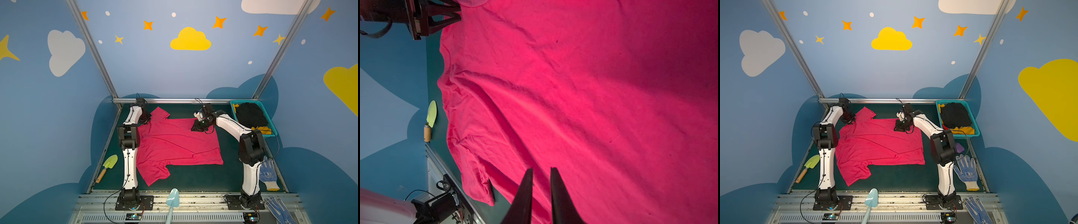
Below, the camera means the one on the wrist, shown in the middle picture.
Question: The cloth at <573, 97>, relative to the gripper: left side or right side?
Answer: right

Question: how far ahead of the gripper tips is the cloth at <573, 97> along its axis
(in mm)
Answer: 96

